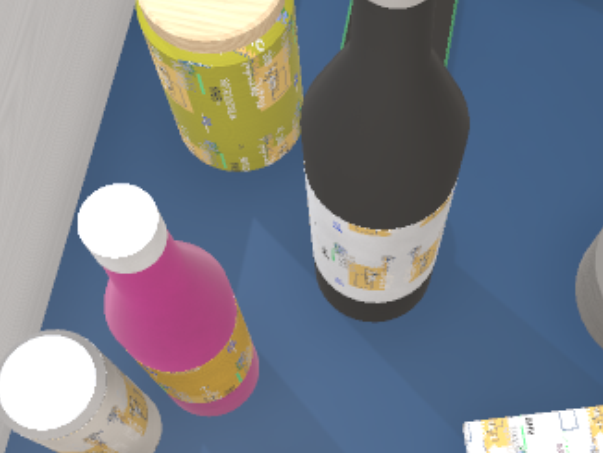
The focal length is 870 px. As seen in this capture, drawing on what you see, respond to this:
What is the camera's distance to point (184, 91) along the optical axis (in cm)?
50.9

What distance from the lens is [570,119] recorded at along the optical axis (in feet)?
1.964

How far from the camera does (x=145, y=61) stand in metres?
0.632

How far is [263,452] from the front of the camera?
0.519 m

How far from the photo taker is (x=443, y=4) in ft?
2.067

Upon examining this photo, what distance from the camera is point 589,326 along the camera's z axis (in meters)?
0.533

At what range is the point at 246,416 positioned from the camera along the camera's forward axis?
0.528 metres

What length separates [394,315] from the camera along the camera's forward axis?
54.1 centimetres
